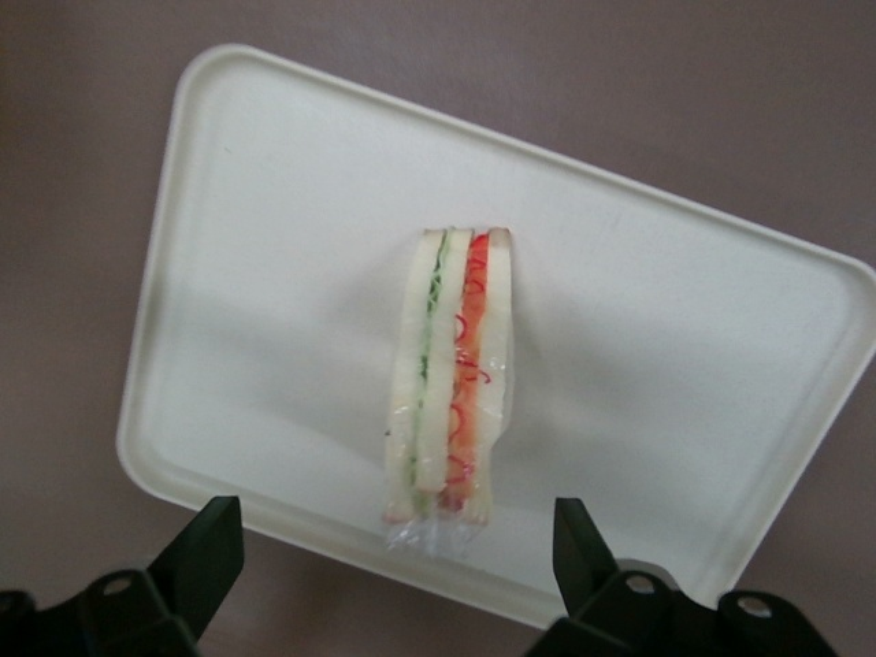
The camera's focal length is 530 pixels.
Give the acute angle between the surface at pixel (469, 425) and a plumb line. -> approximately 46 degrees
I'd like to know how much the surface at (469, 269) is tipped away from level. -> approximately 50 degrees
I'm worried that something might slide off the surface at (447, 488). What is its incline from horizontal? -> approximately 16 degrees
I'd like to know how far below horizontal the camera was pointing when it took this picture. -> approximately 75 degrees
